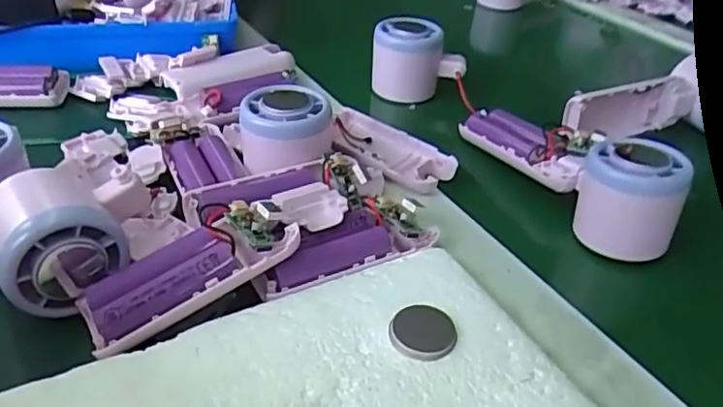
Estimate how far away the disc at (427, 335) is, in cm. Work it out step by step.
Edges: (388, 332), (457, 332)
Real size ~ 3.1 cm
Apparent size = 457 - 388 = 69 px
Focal length ~ 610 px
Depth = focal length * real size / apparent size = 610 * 3.1 / 69 = 27.4 cm
